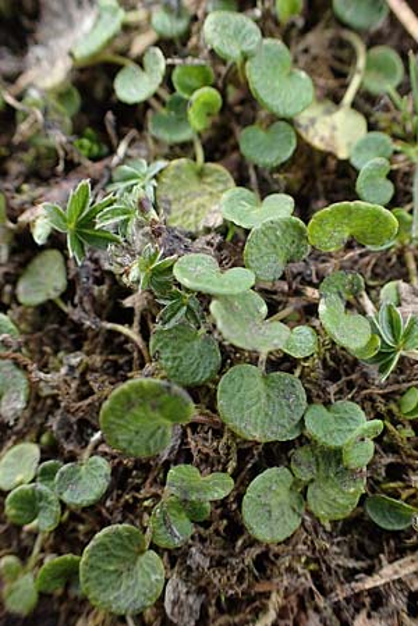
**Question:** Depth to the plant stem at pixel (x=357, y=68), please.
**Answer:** 140 millimetres

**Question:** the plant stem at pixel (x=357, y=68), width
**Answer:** 1 millimetre

